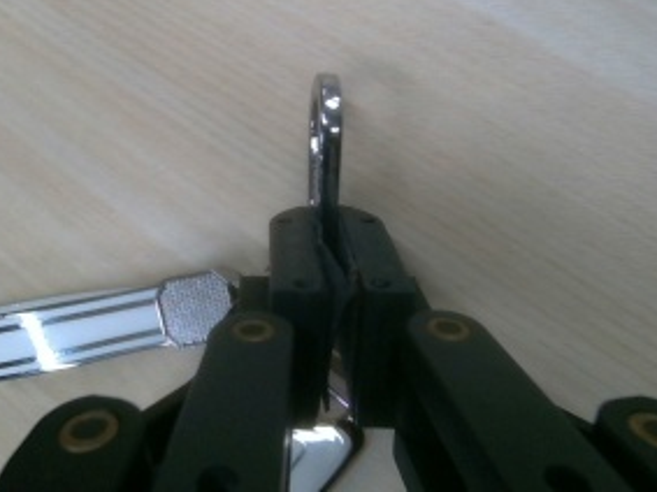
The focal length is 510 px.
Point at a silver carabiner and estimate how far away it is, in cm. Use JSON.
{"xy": [323, 133], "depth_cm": 10.0}
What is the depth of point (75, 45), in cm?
13.4
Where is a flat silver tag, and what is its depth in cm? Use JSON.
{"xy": [63, 328], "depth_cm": 14.1}
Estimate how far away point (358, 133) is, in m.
0.112
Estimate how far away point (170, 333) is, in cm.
13.3
